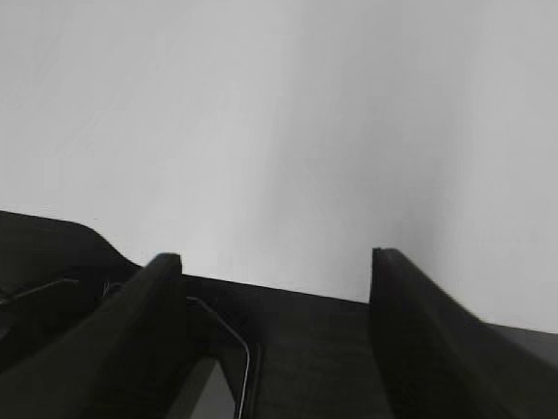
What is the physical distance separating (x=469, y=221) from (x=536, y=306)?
77 mm

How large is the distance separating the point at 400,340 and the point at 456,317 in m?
0.015

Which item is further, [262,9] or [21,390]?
[262,9]

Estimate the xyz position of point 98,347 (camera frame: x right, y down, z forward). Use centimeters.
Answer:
(-2.9, 2.2, 7.8)

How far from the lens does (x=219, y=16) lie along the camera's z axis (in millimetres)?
341

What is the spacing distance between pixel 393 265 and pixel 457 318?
2.3 centimetres

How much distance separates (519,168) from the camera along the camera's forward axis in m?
0.341

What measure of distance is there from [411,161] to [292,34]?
0.127 meters

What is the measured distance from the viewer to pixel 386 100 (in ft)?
1.120

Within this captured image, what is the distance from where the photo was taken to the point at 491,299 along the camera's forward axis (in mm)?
345

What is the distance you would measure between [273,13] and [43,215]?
0.222 metres

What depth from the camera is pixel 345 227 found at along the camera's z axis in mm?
344

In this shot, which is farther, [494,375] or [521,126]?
[521,126]

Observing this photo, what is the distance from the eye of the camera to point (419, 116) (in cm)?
34.2

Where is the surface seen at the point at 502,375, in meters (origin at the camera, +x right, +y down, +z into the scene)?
(0.032, 0.024, 0.069)

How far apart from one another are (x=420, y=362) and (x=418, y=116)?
283mm

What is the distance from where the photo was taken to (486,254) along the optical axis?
0.344 meters

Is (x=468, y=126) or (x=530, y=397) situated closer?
(x=530, y=397)

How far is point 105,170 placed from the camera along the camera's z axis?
0.343m

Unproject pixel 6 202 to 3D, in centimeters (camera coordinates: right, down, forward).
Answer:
(-19.6, -0.5, 34.3)

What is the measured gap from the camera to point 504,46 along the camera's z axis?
1.114 ft
